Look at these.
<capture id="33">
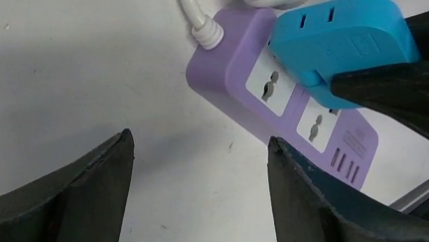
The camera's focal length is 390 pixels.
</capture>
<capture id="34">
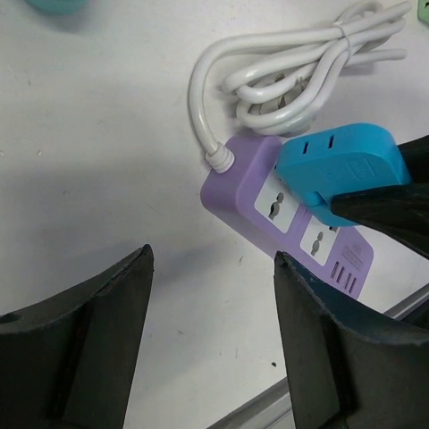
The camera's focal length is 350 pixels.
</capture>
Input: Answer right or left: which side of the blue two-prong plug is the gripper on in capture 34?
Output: left
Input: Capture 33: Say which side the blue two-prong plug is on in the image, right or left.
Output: right
